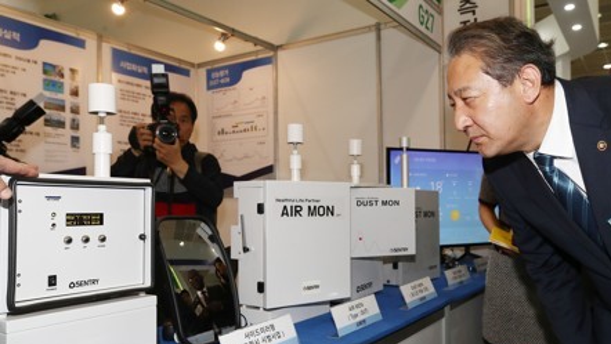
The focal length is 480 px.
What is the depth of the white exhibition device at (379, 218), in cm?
156.6
